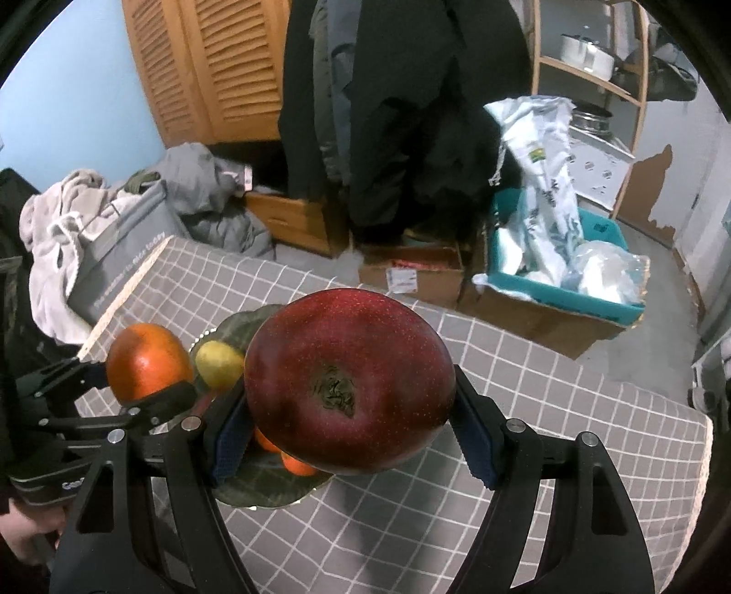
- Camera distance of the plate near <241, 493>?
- The estimated depth of the plate near <241, 493> from the camera is 24.0 centimetres.
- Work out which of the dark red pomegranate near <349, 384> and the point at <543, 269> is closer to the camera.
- Checking the dark red pomegranate near <349, 384> against the point at <543, 269>, the one with less depth is the dark red pomegranate near <349, 384>.
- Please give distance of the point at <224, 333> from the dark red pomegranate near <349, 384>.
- The straight-line distance between the point at <224, 333> and the dark red pomegranate near <349, 384> is 30.9 centimetres.
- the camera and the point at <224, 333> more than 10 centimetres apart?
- yes
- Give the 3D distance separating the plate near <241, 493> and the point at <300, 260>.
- The straight-line distance between the plate near <241, 493> and the point at <300, 260> is 80.7 centimetres.
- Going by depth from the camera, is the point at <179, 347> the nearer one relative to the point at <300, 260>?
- yes
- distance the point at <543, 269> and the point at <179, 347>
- The distance of the point at <543, 269> from the point at <179, 347> is about 54.2 centimetres.
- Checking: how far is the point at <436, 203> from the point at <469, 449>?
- The point at <436, 203> and the point at <469, 449> sit about 57.6 centimetres from each other.
